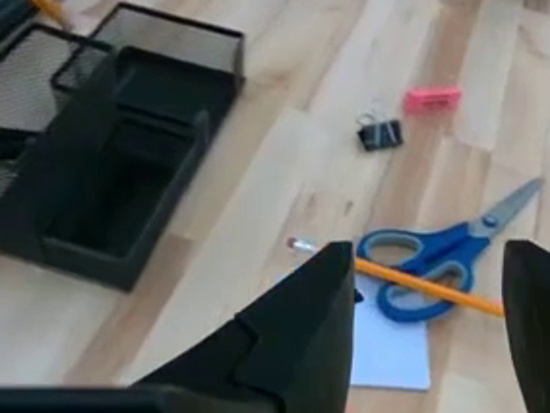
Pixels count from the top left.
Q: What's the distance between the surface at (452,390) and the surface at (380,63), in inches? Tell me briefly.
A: From the surface at (452,390) to the surface at (380,63) it is 12.1 inches.
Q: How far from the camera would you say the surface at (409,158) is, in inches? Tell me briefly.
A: In camera coordinates, the surface at (409,158) has a depth of 19.5 inches.
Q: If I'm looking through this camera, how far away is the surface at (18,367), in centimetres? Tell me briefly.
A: From the lens, the surface at (18,367) is about 37.4 centimetres away.
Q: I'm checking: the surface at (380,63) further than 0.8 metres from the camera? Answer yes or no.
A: no
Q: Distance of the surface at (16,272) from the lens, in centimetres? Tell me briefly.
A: Along the camera's viewing axis, the surface at (16,272) is 40.9 centimetres out.
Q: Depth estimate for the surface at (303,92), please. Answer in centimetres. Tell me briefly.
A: The distance from the camera to the surface at (303,92) is 53.1 centimetres.
